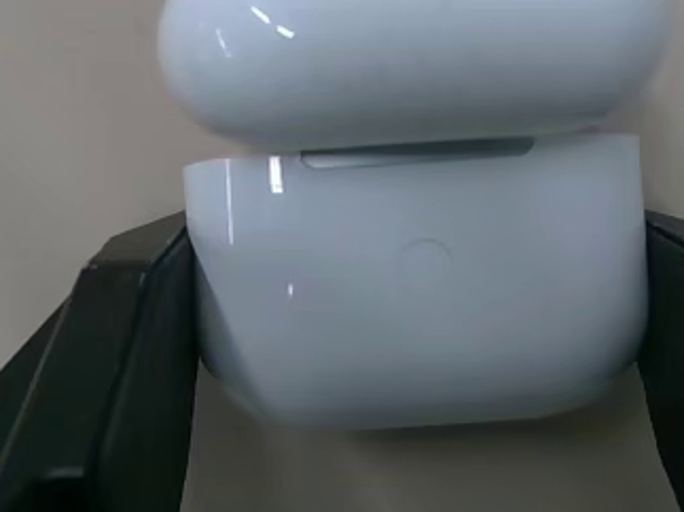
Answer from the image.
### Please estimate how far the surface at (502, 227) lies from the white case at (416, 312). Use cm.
1.2

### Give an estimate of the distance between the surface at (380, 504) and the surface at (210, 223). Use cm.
3.7

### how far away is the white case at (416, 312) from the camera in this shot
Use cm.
8.1

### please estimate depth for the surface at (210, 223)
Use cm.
8.4

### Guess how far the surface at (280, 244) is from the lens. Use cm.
8.2

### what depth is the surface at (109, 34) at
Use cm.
10.1

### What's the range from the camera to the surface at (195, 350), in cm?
9.0

